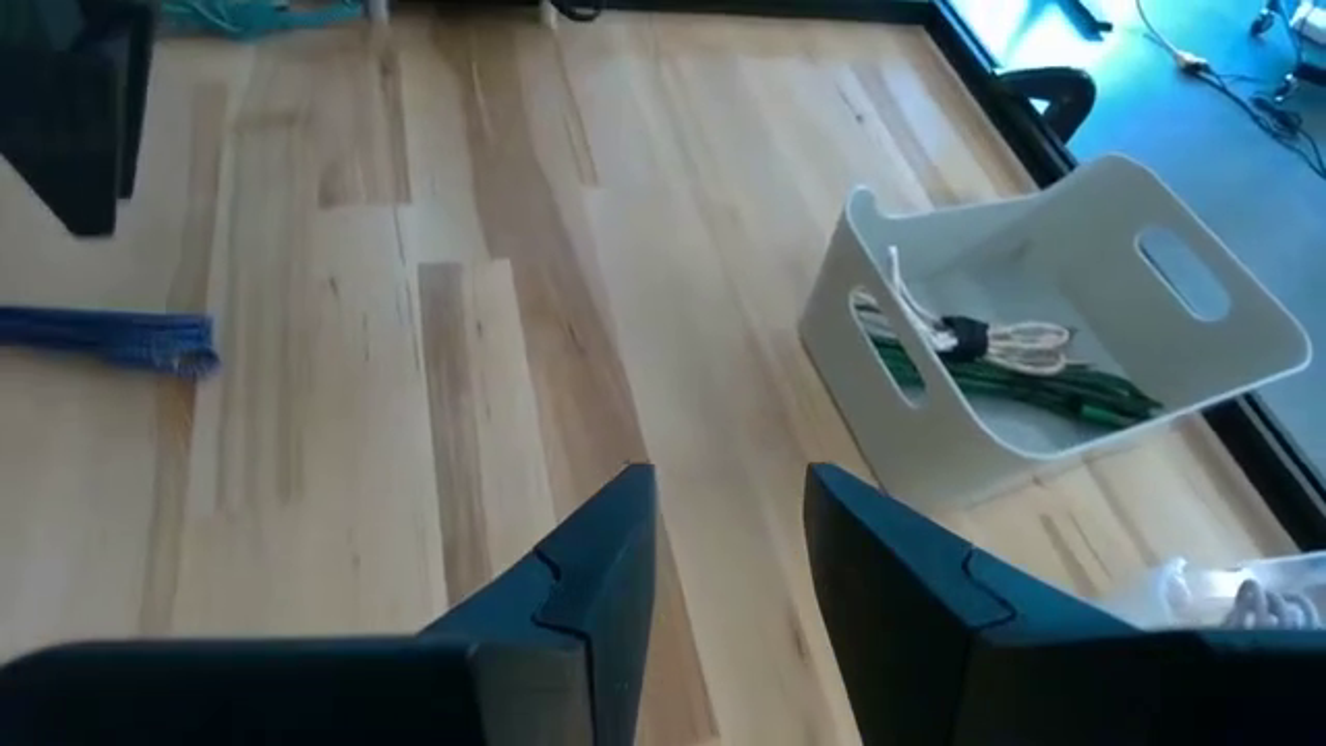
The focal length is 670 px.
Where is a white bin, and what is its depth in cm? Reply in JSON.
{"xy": [1032, 257], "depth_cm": 39.9}
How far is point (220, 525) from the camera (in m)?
0.245
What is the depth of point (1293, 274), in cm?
196.1
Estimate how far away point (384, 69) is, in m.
0.394
